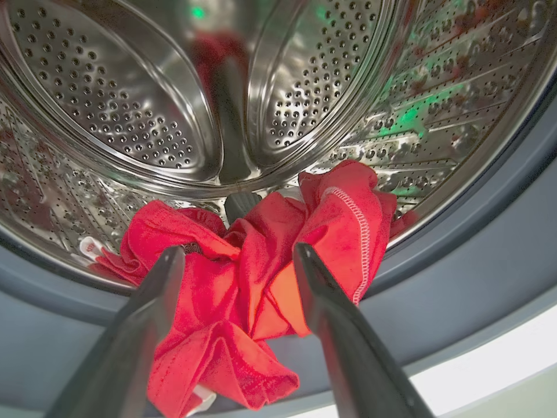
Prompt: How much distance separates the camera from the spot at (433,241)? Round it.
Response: Estimated at 8 in.

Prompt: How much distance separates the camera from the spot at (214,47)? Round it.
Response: Estimated at 11 in.

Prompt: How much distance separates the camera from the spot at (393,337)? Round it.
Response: Estimated at 7 in.

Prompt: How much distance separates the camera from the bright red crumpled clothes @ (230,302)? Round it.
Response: Estimated at 7 in.

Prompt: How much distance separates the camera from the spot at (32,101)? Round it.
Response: Estimated at 9 in.

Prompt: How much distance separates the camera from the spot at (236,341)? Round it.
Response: Estimated at 6 in.

